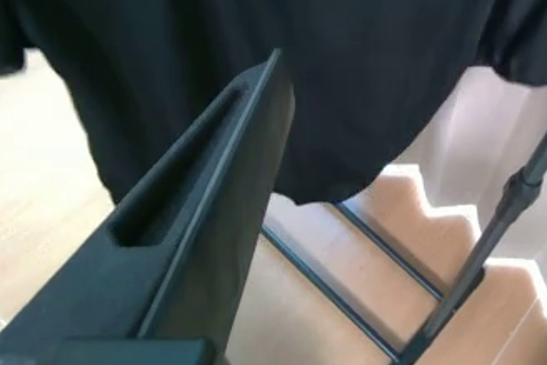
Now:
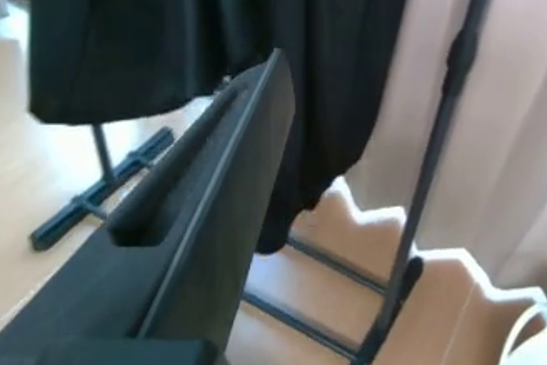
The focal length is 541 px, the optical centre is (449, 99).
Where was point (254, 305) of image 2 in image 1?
[309, 280]
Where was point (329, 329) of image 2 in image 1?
[378, 320]
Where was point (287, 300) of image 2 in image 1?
[344, 280]
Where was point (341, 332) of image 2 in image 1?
[389, 326]
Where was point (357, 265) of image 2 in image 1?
[418, 260]
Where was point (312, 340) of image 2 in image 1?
[363, 328]
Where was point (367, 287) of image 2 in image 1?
[423, 287]
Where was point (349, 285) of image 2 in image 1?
[408, 278]
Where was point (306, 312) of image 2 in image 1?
[362, 297]
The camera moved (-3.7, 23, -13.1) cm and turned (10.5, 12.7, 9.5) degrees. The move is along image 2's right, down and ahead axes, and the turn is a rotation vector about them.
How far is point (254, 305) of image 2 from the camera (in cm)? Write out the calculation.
Match in image 1: (309, 280)
Lens distortion: small
With the camera's turn undone = (309, 280) rotated by (-10.5, -12.7, -9.5) degrees = (199, 457)
Parallax in y = 457 - 305 = 152 px
Pixels from centre = 457 - 99 = 358 px
Depth = (focal length × move down - pixels from centre × move ahead) / parallax = (541 × 23 - 358 × (-13.1)) / 152 = (12443 - (-4689.8)) / 152 = 17132.8 / 152 = 112.7 cm
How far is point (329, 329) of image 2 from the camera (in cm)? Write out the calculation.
Match in image 1: (378, 320)
Lens distortion: small
With the camera's turn undone = (378, 320) rotated by (-10.5, -12.7, -9.5) degrees = (290, 484)
Parallax in y = 484 - 329 = 155 px
Pixels from centre = 484 - 99 = 385 px
Depth = (focal length × move down - pixels from centre × move ahead) / parallax = (541 × 23 - 385 × (-13.1)) / 155 = (12443 - (-5043.5)) / 155 = 17486.5 / 155 = 112.8 cm
